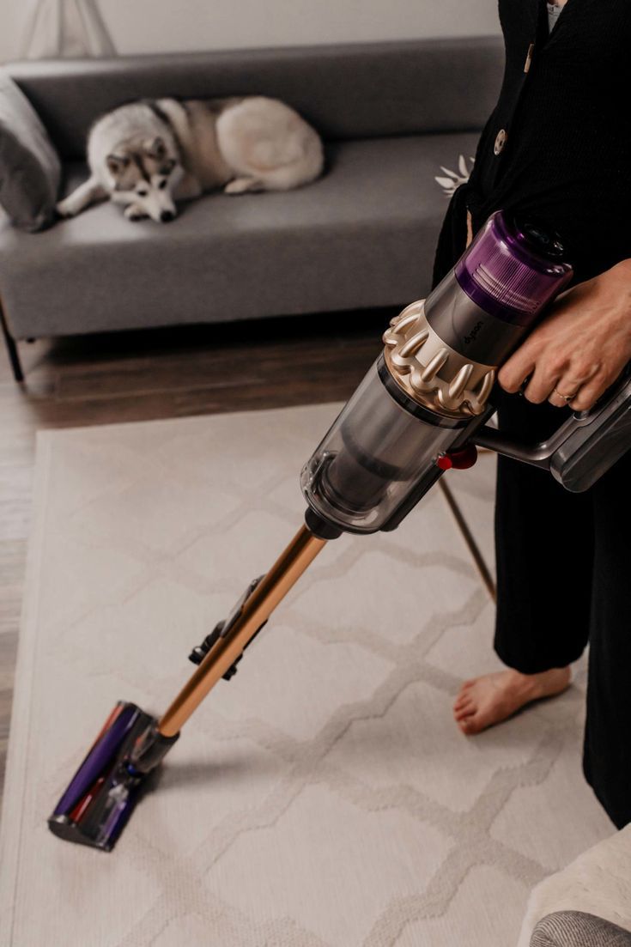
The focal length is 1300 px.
far object the vacuum motor housing at (434, 379) vs the vacuum wand at (243, 628):
The vacuum wand
distant one of the spot at pixel (162, 597), the purple vacuum lid at (513, 268):
The spot at pixel (162, 597)
measured depth of the spot at pixel (108, 639):
7.2 feet
closer to viewer the spot at pixel (428, 801) vs the spot at pixel (574, 99):
The spot at pixel (574, 99)
the vacuum motor housing at (434, 379)–the purple vacuum lid at (513, 268) distance:
0.4 feet
3D distance between the spot at pixel (428, 801) and the vacuum wand at (243, 628):
1.6 feet
line length the spot at pixel (574, 99) to the spot at pixel (162, 597):
4.0 feet
